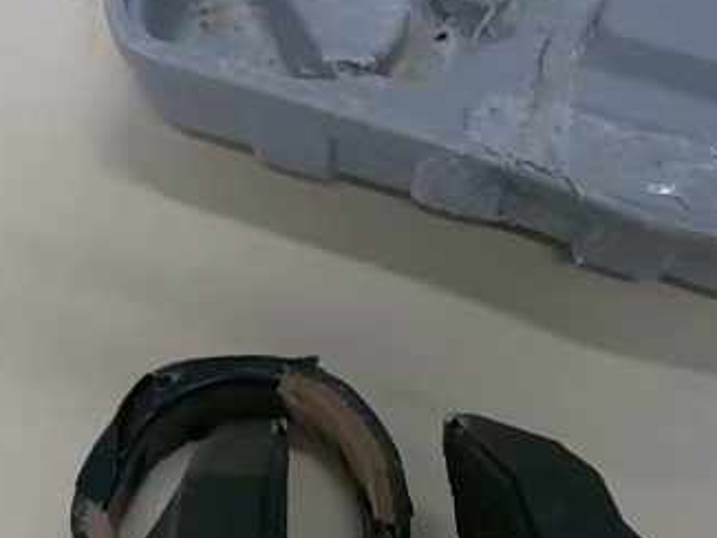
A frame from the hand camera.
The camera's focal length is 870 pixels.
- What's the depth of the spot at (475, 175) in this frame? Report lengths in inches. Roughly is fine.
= 5
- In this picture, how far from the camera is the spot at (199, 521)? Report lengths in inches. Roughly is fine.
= 3
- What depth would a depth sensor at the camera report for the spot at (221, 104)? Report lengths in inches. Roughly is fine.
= 5
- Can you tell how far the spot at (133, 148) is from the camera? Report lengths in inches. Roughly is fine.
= 6
